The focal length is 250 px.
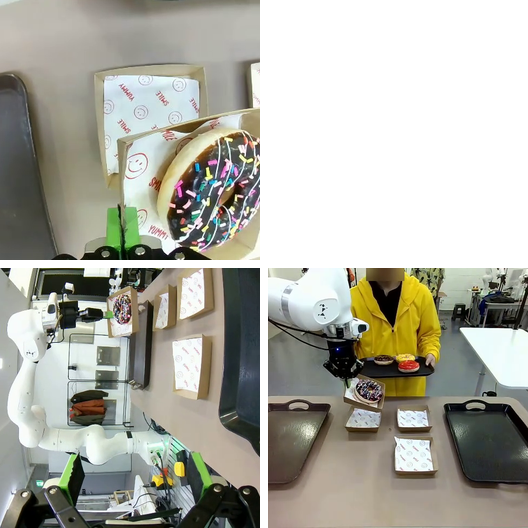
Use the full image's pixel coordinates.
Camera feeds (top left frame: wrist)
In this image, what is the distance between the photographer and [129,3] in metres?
0.298

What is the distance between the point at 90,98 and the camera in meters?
0.318

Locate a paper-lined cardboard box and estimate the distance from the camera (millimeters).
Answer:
(136, 165), 144 millimeters

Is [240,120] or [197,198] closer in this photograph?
[197,198]

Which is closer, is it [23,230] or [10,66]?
[10,66]

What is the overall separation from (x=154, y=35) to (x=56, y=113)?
162mm

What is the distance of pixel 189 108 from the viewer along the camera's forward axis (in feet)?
1.056

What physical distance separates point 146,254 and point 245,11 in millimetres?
338

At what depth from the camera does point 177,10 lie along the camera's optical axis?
302 millimetres

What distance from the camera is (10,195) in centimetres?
33.4

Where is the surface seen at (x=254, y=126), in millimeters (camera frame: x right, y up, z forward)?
(96, 4, 178)

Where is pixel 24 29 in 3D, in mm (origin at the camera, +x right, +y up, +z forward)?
(-140, 136, 300)

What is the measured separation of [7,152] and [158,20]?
27.0 cm

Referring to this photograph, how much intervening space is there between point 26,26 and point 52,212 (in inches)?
10.32

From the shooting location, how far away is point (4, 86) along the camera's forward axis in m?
0.307

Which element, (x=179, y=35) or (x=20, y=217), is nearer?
(x=179, y=35)

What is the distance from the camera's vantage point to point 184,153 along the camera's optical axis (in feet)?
0.487

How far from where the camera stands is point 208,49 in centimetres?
31.1
